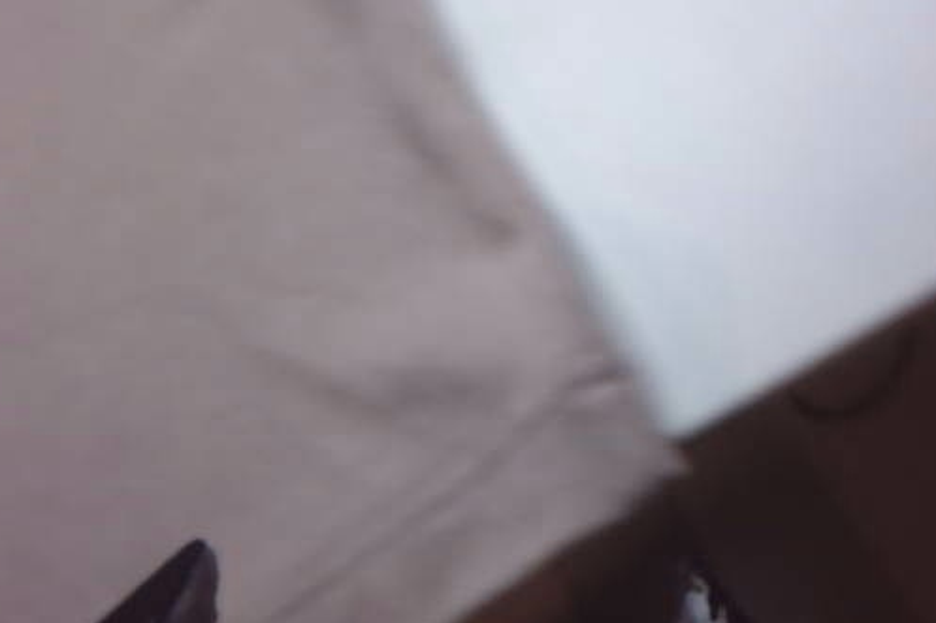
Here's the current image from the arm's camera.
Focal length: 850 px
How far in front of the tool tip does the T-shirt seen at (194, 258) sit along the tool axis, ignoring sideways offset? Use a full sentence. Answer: Projected onto the approach axis, the distance from the fingertips to the T-shirt seen at (194, 258) comes to 11.8 cm.
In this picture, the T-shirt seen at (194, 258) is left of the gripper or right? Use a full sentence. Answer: Relative to the end effector, the T-shirt seen at (194, 258) falls on the left.
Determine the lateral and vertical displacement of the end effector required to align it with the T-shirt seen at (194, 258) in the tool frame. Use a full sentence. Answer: The in-plane displacement from the gripper axis to the T-shirt seen at (194, 258) amounts to 7.7 cm to the left and 3.7 cm down.
